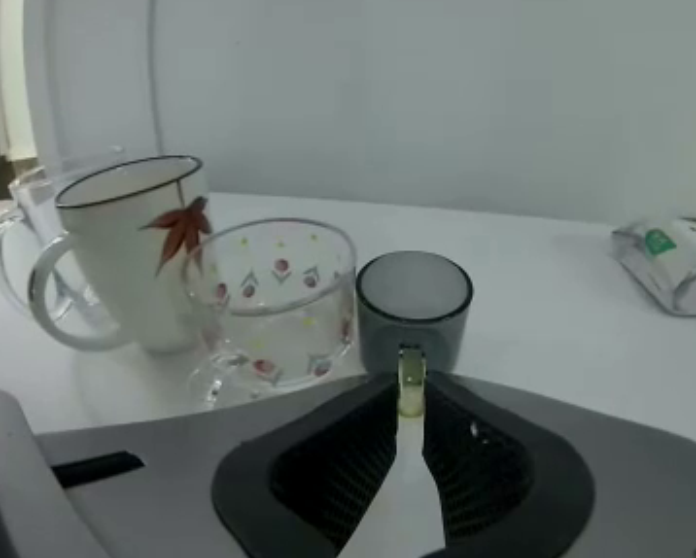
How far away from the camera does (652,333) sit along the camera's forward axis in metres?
0.146

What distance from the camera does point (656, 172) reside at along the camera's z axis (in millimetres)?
364

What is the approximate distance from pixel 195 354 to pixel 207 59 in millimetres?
449

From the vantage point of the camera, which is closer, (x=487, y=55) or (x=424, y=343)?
(x=424, y=343)

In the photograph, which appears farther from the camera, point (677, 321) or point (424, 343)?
point (677, 321)

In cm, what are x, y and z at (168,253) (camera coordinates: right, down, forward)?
(-8.4, -1.0, 13.2)

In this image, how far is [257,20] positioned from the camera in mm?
334

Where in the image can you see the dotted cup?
(277, 304)

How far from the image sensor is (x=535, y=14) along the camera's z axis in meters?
0.266

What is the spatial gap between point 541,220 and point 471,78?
24.1 cm

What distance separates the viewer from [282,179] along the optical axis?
478 mm

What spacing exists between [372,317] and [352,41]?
40.9cm

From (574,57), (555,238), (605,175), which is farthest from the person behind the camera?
(605,175)

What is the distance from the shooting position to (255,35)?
348 millimetres

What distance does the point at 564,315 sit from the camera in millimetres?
175

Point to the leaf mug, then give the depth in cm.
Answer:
[135,249], 12.2 cm

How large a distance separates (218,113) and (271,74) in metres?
0.109

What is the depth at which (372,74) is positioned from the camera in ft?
1.194

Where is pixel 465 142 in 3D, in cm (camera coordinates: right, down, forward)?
(18.1, -21.3, 40.4)

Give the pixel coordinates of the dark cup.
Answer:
(415, 308)
